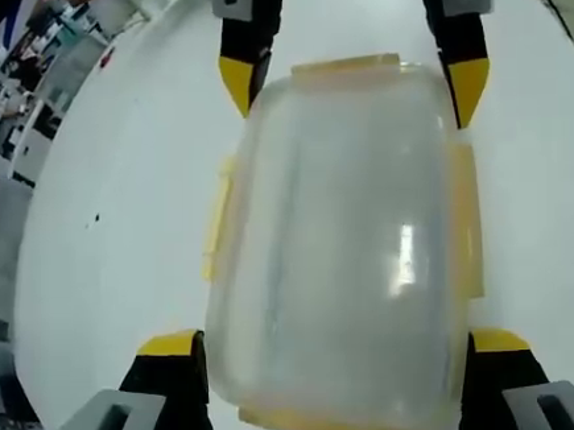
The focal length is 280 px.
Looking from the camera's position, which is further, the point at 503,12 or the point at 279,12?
the point at 503,12

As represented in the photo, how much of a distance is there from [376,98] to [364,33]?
0.15 metres

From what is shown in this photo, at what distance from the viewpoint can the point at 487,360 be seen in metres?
0.06

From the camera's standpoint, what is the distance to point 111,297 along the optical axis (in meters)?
0.26

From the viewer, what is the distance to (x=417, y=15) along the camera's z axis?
8.74 inches

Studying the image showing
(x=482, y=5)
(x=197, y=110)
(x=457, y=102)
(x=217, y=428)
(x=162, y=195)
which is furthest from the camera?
(x=197, y=110)

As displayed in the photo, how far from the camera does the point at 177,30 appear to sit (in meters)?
0.45

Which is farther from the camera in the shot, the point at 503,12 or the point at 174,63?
the point at 174,63

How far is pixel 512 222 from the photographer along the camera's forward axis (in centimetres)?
13.4

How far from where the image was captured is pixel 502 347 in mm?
68

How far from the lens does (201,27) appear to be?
40.3 centimetres

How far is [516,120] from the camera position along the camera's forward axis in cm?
14.9

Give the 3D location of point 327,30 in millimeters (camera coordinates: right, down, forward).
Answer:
(38, -204, 261)

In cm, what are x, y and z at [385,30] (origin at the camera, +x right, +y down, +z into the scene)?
(9.4, -18.9, 22.9)

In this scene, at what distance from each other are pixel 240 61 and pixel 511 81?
216 millimetres

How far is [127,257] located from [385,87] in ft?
0.93

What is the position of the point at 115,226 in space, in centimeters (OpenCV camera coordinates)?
(-20.7, 1.5, 29.1)

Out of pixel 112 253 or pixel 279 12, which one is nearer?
pixel 279 12

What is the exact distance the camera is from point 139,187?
29.1 centimetres

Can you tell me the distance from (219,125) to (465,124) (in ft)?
0.73

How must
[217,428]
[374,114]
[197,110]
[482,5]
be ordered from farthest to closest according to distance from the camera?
[197,110] → [217,428] → [374,114] → [482,5]

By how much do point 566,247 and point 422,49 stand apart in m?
0.21

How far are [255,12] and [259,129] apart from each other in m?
0.08
